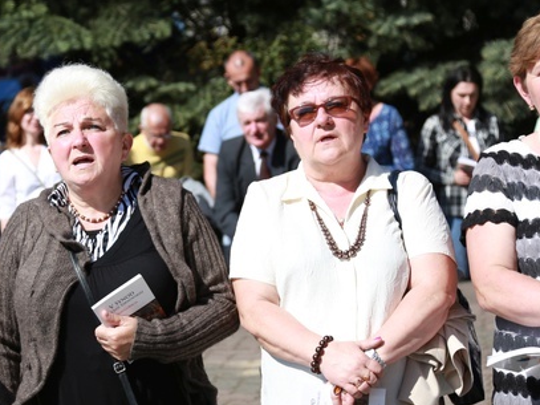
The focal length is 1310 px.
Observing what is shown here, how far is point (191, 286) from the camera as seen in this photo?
3.93 metres

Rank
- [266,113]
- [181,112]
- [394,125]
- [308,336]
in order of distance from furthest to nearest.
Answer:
[181,112] → [394,125] → [266,113] → [308,336]

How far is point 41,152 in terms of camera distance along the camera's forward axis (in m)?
8.77

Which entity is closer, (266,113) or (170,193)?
(170,193)

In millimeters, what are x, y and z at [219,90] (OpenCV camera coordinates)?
(-555, -1226, 14471)

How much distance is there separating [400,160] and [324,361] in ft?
24.1

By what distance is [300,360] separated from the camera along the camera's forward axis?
143 inches

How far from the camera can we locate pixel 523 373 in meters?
3.70

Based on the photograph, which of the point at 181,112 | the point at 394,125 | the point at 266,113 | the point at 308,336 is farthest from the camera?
the point at 181,112

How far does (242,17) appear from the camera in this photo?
1498 centimetres

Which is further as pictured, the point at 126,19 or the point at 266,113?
the point at 126,19

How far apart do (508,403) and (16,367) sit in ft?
4.81

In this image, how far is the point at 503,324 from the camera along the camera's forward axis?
3822mm

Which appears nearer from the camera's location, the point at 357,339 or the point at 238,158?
the point at 357,339

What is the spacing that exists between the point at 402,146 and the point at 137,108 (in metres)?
4.97

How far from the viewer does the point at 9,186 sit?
8695 millimetres

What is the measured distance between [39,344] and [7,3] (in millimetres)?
11142

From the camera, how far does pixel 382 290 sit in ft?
12.1

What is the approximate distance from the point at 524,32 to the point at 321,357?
3.55 feet

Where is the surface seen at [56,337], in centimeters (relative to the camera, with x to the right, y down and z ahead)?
(-63, 40, 387)

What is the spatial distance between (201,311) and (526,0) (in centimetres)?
1192

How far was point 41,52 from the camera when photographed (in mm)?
14142

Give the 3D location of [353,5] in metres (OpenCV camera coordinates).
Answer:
(0.92, -2.17, 14.61)
